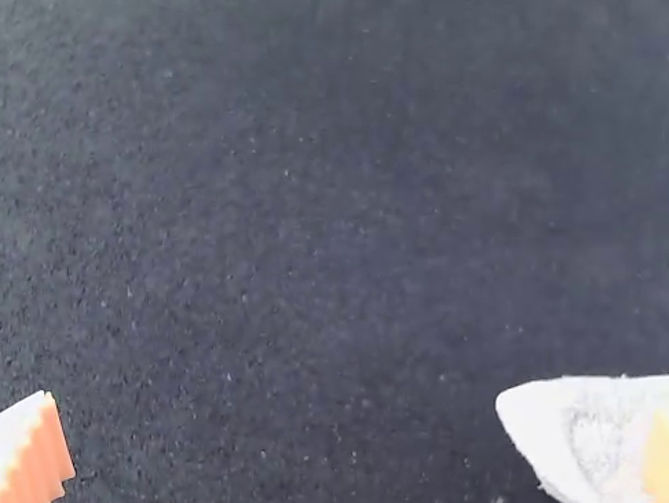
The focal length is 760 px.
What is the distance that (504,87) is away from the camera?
1.126ft

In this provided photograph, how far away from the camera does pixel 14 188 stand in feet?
0.92

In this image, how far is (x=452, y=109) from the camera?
329 millimetres

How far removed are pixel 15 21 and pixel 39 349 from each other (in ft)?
0.62

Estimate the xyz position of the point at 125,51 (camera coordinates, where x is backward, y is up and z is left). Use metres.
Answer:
(-0.328, 0.093, 0.097)

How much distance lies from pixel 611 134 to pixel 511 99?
5.1 cm

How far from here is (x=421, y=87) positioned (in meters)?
0.34

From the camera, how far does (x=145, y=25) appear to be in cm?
34.0

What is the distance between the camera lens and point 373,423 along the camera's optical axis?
24.4 centimetres

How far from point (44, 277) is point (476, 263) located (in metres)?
0.16

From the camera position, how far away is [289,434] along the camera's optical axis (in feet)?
0.78

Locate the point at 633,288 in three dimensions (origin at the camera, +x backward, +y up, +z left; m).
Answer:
(-0.288, -0.014, -0.121)

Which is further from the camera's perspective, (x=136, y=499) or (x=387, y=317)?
(x=387, y=317)

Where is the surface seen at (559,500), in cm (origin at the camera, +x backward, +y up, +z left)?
(-23.5, -8.3, -7.5)

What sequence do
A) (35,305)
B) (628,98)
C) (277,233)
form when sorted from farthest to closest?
1. (628,98)
2. (277,233)
3. (35,305)

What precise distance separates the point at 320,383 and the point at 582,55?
232mm

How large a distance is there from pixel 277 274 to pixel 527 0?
228 millimetres

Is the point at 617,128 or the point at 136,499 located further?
the point at 617,128

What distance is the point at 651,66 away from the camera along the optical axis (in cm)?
37.4

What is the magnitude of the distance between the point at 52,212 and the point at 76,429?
8.9cm

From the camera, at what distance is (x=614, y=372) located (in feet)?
0.87

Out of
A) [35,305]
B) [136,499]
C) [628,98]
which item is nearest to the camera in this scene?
[136,499]
